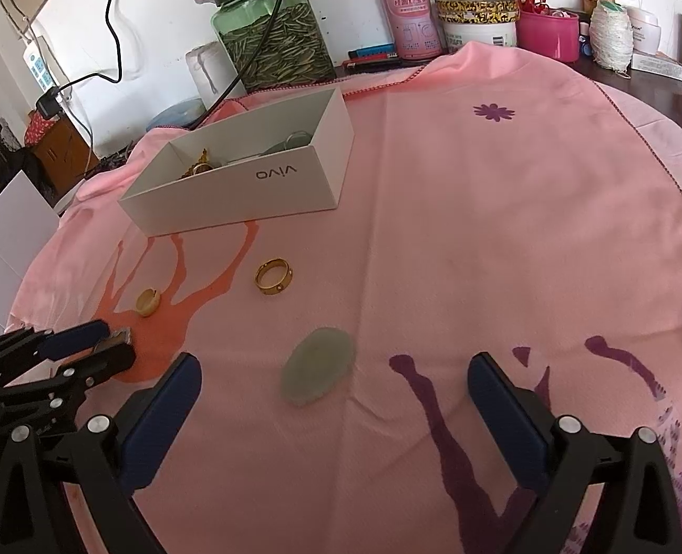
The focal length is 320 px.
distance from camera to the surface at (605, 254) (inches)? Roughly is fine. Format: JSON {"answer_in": 5}
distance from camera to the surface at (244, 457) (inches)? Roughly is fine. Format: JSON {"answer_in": 5}
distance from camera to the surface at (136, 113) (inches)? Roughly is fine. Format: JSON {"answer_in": 20}
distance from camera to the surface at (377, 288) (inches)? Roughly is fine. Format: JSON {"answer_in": 6}
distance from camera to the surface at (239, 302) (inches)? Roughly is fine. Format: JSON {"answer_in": 7}
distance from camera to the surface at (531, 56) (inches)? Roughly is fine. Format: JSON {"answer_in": 9}
